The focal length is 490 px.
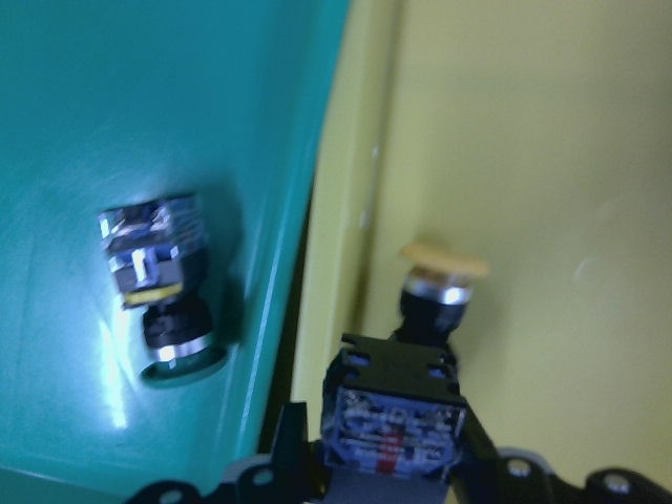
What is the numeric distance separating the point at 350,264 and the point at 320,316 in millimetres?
27

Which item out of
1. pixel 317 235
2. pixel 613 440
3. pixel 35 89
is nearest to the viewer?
pixel 317 235

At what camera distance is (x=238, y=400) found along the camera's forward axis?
22.3cm

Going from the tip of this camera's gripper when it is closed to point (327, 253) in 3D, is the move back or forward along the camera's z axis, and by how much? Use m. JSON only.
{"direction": "forward", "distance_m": 0.042}

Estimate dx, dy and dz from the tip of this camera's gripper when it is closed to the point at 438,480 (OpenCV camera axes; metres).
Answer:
(0.013, 0.000, -0.037)

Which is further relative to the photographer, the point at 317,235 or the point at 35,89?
the point at 35,89

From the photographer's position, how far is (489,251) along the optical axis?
0.230m

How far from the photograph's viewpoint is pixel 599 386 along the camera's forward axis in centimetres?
23.9

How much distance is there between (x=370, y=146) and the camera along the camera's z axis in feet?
0.702

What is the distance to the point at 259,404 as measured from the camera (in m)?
0.216

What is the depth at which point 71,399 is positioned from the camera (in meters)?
0.245

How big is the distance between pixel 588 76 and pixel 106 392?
0.894ft

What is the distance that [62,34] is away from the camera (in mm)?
218

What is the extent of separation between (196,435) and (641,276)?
22.9 cm

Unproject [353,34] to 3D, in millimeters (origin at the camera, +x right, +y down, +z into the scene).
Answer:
(6, -84, 189)

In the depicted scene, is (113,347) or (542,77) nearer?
(542,77)

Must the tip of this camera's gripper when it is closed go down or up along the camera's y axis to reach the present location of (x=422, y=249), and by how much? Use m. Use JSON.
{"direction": "up", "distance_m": 0.059}

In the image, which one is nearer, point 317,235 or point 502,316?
point 317,235

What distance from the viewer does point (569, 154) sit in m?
0.221

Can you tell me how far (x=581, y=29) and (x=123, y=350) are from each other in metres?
0.259

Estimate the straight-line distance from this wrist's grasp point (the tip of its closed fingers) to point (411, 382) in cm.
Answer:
4.1

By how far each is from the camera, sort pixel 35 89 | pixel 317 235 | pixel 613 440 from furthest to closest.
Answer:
pixel 613 440, pixel 35 89, pixel 317 235

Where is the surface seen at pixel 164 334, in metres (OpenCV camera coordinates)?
(-0.072, 0.034, 0.203)

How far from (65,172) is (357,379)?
18.2cm

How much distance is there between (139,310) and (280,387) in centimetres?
7.9

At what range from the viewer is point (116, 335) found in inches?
9.44

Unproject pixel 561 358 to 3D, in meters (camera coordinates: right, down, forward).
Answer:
(0.108, 0.052, 0.237)
